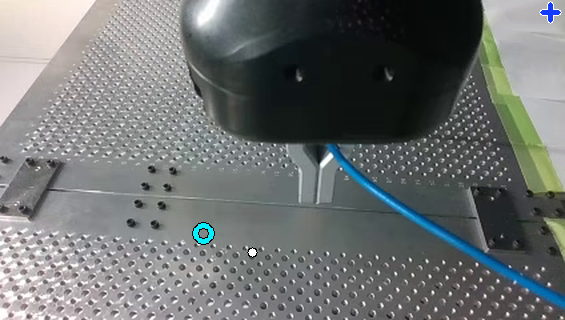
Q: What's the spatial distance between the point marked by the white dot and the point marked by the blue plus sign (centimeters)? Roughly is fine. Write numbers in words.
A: Eighty-nine centimetres
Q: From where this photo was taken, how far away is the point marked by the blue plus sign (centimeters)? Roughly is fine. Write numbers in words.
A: Ninety-one centimetres
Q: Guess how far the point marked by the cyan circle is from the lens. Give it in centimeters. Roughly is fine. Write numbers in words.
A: Fifty-one centimetres
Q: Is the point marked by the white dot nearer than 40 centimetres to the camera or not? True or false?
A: False
